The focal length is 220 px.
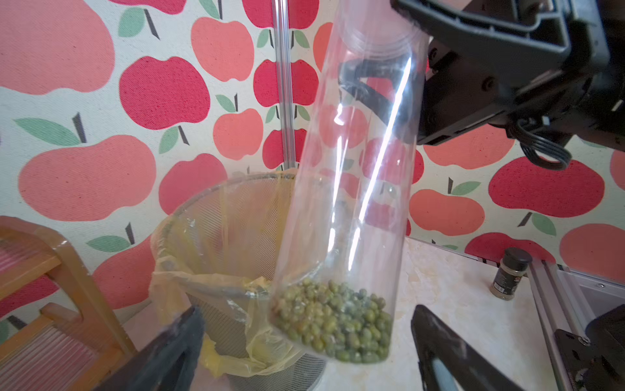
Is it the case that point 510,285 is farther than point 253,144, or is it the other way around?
point 253,144

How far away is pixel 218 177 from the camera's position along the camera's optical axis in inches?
24.26

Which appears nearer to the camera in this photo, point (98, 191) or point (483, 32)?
point (483, 32)

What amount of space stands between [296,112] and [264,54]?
0.632 ft

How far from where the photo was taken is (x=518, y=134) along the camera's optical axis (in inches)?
4.76

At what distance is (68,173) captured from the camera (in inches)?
14.23

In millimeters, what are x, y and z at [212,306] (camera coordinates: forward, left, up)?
(186, 82, -91)

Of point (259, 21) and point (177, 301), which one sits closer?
point (177, 301)

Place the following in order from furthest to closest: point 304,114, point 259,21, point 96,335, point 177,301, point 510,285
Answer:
point 304,114
point 259,21
point 510,285
point 96,335
point 177,301

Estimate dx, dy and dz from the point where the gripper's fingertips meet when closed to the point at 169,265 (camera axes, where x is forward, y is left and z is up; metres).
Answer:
(0.112, 0.132, -0.015)

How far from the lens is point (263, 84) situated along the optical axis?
69.2 centimetres

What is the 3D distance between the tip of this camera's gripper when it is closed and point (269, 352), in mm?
144

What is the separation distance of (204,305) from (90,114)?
399 millimetres

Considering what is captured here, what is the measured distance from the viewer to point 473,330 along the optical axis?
0.415 metres

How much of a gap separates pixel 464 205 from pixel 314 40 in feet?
2.034

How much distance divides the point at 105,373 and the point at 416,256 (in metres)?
0.617

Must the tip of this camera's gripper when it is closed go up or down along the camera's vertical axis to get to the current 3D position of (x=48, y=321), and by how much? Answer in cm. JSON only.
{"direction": "down", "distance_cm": 10.6}

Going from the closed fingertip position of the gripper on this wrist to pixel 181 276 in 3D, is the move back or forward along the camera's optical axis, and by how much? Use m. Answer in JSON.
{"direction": "forward", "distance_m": 0.093}

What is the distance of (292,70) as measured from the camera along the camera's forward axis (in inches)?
28.68

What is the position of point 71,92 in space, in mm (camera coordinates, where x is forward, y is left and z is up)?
(350, 381, 149)

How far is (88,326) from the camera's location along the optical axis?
24.8 cm

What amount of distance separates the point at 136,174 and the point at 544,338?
83.5cm

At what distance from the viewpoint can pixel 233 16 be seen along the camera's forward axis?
567 millimetres

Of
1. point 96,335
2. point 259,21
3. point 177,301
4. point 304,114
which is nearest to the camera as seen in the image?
point 177,301

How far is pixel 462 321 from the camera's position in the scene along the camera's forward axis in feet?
1.411

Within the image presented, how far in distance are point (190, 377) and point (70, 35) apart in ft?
1.668

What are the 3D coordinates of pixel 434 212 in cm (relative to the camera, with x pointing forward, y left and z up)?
(65.4, -37.9, -5.9)
